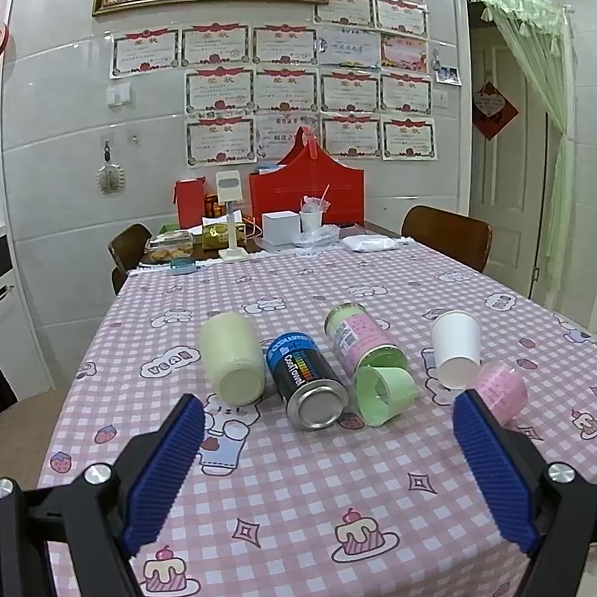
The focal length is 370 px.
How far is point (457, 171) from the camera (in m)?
1.681
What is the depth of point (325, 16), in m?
1.233
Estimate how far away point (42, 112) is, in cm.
101.1
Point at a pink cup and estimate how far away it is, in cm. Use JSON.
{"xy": [500, 385], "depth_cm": 34.0}
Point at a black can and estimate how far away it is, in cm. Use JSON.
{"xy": [315, 399], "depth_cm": 35.2}
